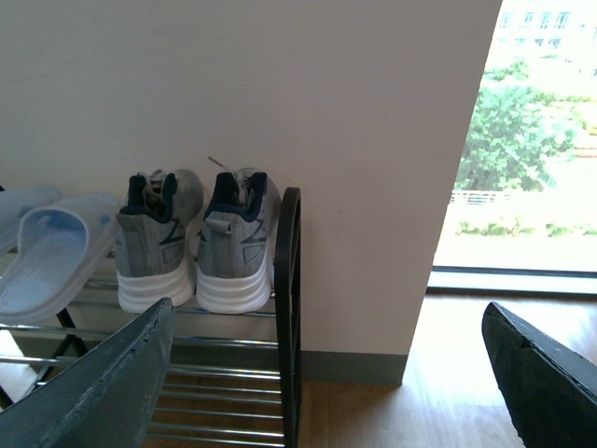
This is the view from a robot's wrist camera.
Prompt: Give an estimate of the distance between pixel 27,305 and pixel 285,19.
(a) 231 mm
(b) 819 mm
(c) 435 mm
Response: (c) 435 mm

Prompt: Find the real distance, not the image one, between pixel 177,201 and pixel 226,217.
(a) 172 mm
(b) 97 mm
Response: (b) 97 mm

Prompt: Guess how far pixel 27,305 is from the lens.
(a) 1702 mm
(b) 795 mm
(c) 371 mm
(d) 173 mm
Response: (c) 371 mm

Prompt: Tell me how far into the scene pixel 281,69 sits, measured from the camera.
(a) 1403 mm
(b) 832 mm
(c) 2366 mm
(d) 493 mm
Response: (d) 493 mm

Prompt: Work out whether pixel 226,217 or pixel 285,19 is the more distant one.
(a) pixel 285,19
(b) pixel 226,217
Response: (a) pixel 285,19

